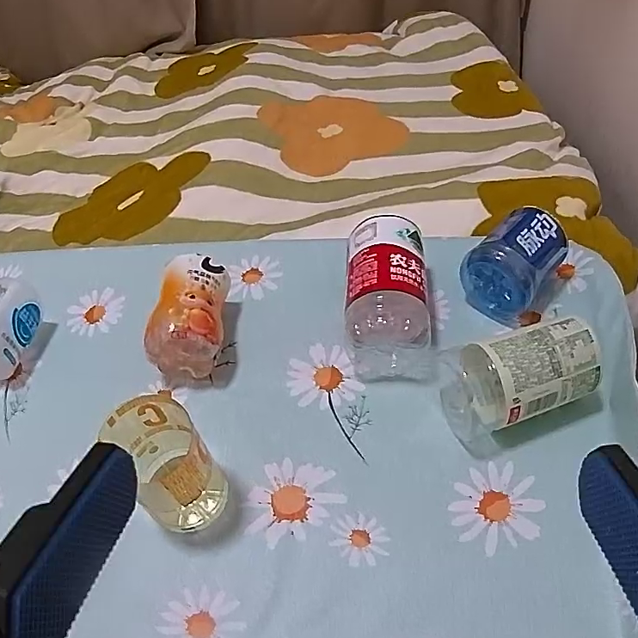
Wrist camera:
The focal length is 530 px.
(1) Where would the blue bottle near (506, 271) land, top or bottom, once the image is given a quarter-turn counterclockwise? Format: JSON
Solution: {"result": "top"}
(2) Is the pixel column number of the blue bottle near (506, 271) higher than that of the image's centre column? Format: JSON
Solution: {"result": "yes"}
